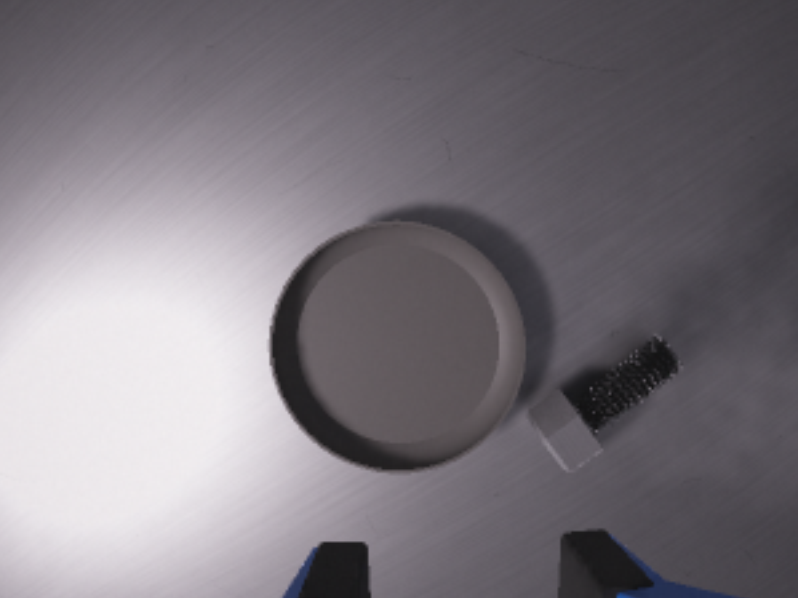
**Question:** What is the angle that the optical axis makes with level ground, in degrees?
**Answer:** roughly 82°

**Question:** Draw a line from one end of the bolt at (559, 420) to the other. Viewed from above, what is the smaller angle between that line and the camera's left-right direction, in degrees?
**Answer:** roughly 38°

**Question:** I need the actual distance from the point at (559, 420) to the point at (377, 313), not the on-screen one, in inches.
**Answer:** roughly 2.8 in

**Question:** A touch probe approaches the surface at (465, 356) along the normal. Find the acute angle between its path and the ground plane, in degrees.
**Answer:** roughly 90°

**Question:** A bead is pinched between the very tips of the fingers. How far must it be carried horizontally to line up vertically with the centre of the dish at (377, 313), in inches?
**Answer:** roughly 1.4 in

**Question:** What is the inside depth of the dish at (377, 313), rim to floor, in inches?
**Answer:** roughly 0.4 in

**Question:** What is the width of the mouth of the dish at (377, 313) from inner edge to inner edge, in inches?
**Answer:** roughly 3.3 in

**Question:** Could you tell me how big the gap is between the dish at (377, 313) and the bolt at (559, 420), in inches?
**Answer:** roughly 0.2 in

